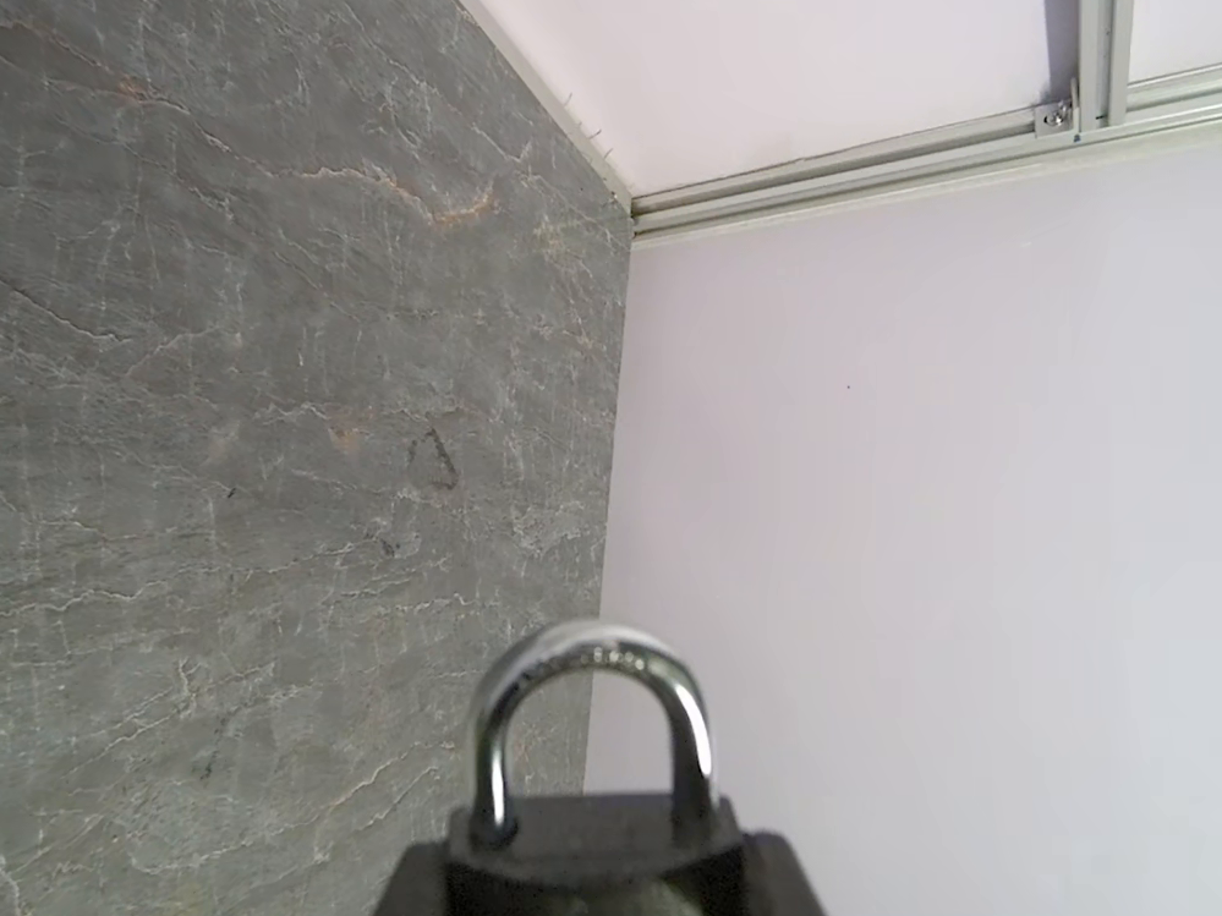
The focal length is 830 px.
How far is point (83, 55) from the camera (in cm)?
33.4
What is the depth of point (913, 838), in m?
0.59
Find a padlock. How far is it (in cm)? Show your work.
Location: (591, 884)
Edges: (449, 862), (740, 862)
Size in the image = 740 - 449 = 291 px
Physical size ≈ 2.9 cm
Distance = focal length * physical size / size in the image = 830 * 2.9 / 291 = 8.3 cm
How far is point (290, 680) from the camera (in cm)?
40.6
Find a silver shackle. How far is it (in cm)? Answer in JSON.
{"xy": [582, 645], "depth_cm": 8.3}
